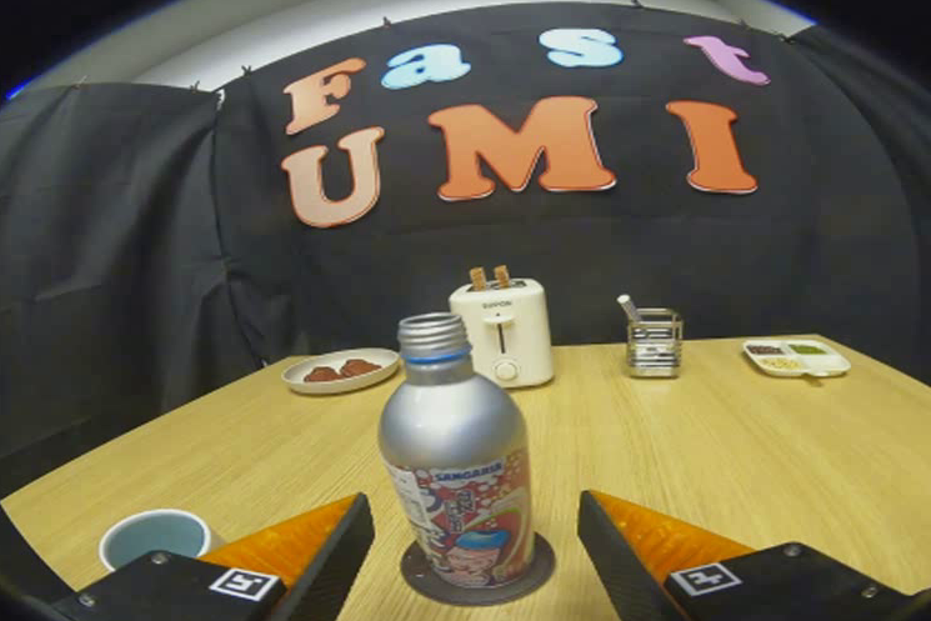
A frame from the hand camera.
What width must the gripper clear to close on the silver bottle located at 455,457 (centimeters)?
6.9 cm
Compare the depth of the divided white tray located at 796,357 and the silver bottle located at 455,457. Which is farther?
The divided white tray
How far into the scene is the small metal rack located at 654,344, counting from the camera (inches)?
21.2 in
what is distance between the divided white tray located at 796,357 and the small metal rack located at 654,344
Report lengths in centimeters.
25.3 cm
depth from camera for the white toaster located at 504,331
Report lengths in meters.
0.592 m
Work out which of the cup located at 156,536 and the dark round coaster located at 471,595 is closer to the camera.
The cup
